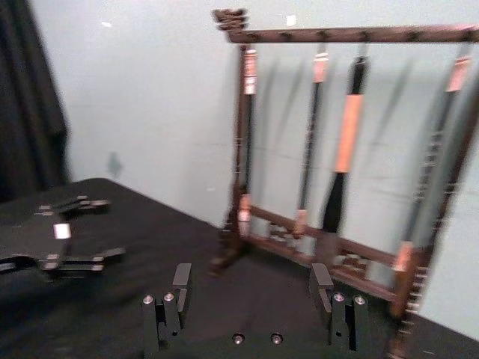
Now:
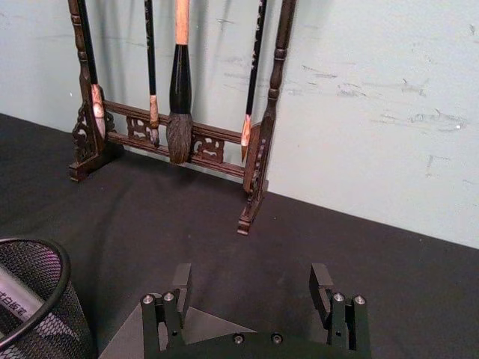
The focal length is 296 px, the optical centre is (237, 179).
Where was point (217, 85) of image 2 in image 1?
[360, 198]
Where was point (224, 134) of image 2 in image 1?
[372, 253]
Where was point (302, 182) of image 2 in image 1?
[460, 310]
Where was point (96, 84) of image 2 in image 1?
[246, 194]
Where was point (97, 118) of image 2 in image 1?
[242, 222]
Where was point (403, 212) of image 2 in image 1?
out of view
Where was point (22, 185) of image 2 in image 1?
[170, 275]
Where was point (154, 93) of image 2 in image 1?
[304, 208]
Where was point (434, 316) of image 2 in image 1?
out of view
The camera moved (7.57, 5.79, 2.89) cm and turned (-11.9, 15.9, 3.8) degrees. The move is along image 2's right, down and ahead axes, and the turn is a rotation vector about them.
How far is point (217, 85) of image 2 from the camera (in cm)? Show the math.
Match in image 1: (360, 198)
Lens distortion: small
Corrected for the turn = (360, 198) rotated by (11.9, -15.9, -3.8) degrees = (271, 132)
Parallax in x = 271 − 217 = 54 px
Pixels from centre = 271 − 237 = 34 px
Depth = (focal length × move right − pixels from centre × move ahead) / parallax = (296 × 7.57 − 34 × 2.89) / 54 = (2240.72 − 98.26) / 54 = 2142.46 / 54 = 39.7 cm
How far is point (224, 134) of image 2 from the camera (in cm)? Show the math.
Match in image 1: (372, 253)
Lens distortion: small
Corrected for the turn = (372, 253) rotated by (11.9, -15.9, -3.8) degrees = (282, 181)
Parallax in x = 282 − 224 = 58 px
Pixels from centre = 282 − 237 = 45 px
Depth = (focal length × move right − pixels from centre × move ahead) / parallax = (296 × 7.57 − 45 × 2.89) / 58 = (2240.72 − 130.05) / 58 = 2110.67 / 58 = 36.4 cm
